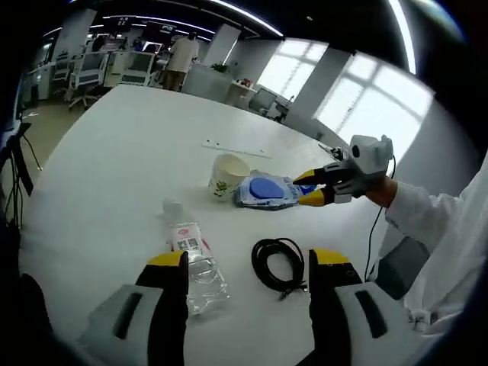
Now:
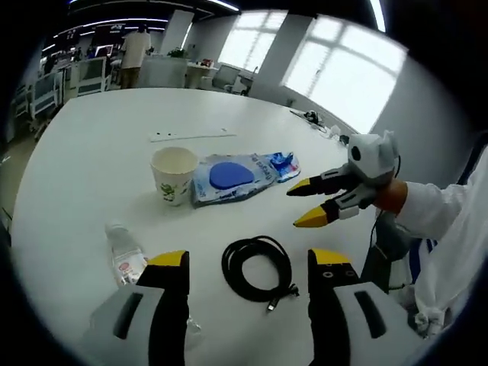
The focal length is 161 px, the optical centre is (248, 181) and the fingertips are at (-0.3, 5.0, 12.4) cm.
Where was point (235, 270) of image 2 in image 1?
[261, 261]
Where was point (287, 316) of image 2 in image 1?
[297, 307]
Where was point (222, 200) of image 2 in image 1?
[258, 206]
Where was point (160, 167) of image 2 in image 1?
[222, 167]
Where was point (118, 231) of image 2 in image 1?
[177, 206]
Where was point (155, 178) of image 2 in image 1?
[213, 174]
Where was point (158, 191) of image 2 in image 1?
[211, 186]
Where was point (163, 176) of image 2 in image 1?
[223, 174]
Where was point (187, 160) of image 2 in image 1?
[241, 168]
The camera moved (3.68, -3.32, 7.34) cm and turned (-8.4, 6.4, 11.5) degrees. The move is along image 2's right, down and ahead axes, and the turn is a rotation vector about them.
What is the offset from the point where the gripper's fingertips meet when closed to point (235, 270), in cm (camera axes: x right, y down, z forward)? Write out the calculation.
In image 1: (261, 261)
Lens distortion: too large to triangulate
Depth by eye: about 20.7 cm
Right of the camera: about -2.0 cm
Down from the camera: about 12.9 cm
From the fingertips = (right, down, depth) - fingertips = (-2.0, 12.9, 20.7) - (-0.3, 5.0, 12.4) = (-1.7, 7.9, 8.3) cm
Is that point where the fingertips would close? no
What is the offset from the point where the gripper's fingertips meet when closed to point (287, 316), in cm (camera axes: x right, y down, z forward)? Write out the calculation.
In image 1: (297, 307)
Lens distortion: too large to triangulate
Depth by eye: about 17.3 cm
Right of the camera: about 5.9 cm
Down from the camera: about 20.5 cm
From the fingertips = (right, down, depth) - fingertips = (5.9, 20.5, 17.3) - (-0.3, 5.0, 12.4) = (6.2, 15.5, 4.9) cm
Is that point where the fingertips would close? no
